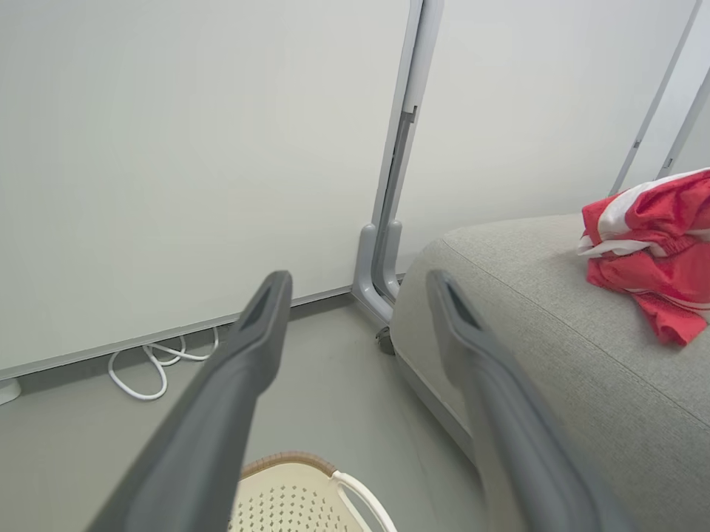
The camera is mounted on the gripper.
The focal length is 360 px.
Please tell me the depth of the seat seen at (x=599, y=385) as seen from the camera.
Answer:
about 0.359 m
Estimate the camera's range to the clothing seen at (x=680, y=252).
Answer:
about 0.374 m
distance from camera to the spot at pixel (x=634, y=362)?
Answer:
about 0.351 m
